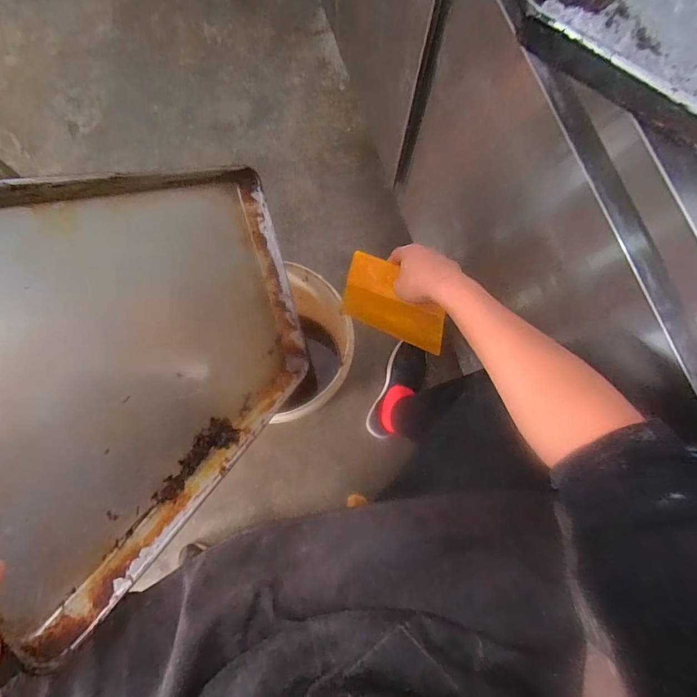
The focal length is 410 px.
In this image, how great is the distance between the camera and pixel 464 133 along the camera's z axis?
663 mm

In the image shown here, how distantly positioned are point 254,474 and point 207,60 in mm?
1357

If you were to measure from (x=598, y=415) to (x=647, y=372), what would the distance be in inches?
4.73

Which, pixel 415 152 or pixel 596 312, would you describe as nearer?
pixel 596 312

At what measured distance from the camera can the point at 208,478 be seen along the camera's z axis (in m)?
0.567

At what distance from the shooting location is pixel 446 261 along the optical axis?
20.16 inches

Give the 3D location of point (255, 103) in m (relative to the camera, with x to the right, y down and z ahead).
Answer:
(-0.307, -0.813, 1.352)

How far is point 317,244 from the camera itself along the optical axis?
1.187m

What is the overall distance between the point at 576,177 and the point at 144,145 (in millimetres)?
1305

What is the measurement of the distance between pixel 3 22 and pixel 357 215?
1336 mm

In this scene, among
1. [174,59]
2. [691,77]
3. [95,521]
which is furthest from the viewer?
[174,59]

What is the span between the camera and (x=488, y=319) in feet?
1.498

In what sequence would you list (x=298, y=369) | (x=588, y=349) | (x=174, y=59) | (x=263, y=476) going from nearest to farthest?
1. (x=588, y=349)
2. (x=298, y=369)
3. (x=263, y=476)
4. (x=174, y=59)

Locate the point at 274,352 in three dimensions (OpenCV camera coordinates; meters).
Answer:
(-0.147, 0.007, 0.806)

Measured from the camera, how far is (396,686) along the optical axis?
1.216 feet

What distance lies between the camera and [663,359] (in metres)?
0.410

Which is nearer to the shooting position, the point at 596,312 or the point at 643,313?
the point at 643,313

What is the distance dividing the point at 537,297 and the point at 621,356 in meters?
0.157

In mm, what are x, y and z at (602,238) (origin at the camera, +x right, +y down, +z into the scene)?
(278, -120, 445)

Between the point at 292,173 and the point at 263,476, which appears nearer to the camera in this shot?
the point at 263,476

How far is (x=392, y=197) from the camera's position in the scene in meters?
1.159

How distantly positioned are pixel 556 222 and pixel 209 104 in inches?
50.46

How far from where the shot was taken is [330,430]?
3.561ft
